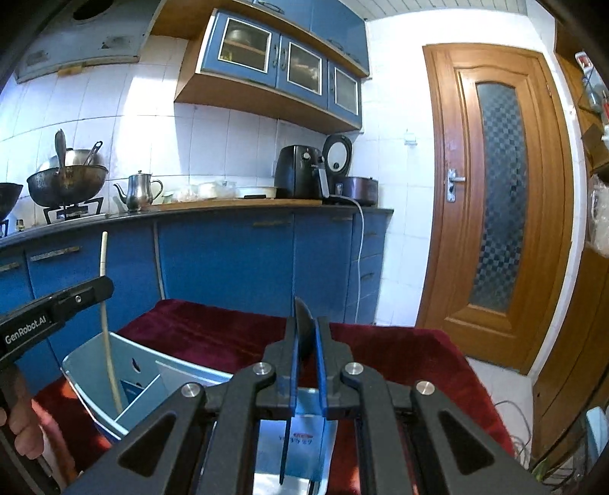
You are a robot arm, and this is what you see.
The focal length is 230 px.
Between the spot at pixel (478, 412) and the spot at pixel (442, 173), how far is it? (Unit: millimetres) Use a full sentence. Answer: The estimated distance from the spot at pixel (478, 412) to the spot at pixel (442, 173) is 1219 millimetres.
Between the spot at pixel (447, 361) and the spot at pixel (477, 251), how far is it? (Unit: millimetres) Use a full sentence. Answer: The estimated distance from the spot at pixel (447, 361) to the spot at pixel (477, 251) is 1020 millimetres.
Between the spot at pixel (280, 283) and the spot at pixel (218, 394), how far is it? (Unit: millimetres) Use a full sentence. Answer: The estimated distance from the spot at pixel (280, 283) to the spot at pixel (218, 394) is 760 millimetres.
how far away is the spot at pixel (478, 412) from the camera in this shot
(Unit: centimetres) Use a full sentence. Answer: From the lens, the spot at pixel (478, 412) is about 17.1 centimetres away.
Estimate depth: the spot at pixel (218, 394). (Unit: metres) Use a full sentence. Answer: Measured from the camera, the spot at pixel (218, 394) is 0.067 metres away.
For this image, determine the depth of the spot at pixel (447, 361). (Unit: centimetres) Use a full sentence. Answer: Measured from the camera, the spot at pixel (447, 361) is 27.3 centimetres away.
